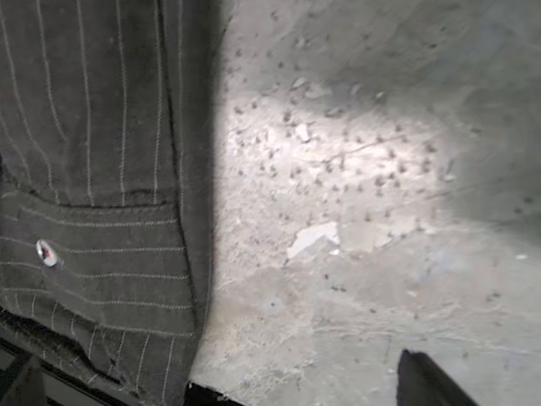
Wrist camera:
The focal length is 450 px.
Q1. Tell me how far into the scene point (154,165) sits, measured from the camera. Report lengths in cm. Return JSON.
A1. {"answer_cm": 15.1}

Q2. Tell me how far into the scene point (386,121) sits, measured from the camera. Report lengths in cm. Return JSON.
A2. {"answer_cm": 12.6}

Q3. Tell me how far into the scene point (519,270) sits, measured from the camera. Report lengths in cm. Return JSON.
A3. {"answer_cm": 13.2}

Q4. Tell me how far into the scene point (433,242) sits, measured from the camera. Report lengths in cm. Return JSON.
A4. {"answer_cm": 13.8}

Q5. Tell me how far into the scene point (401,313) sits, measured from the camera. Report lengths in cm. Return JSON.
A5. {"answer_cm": 15.4}

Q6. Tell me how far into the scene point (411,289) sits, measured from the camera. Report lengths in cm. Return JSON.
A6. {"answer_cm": 14.8}

